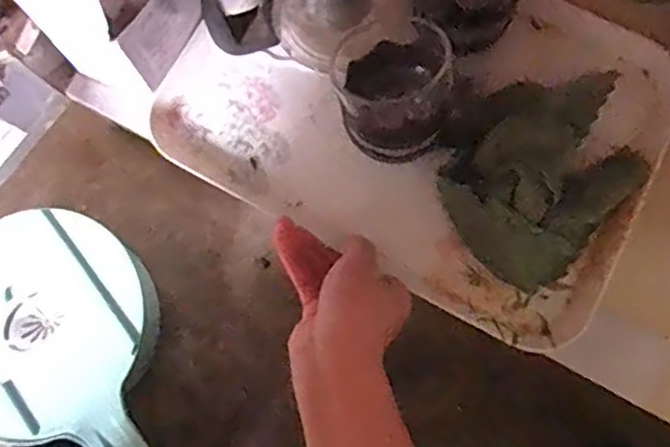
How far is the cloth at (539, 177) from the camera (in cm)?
46.6
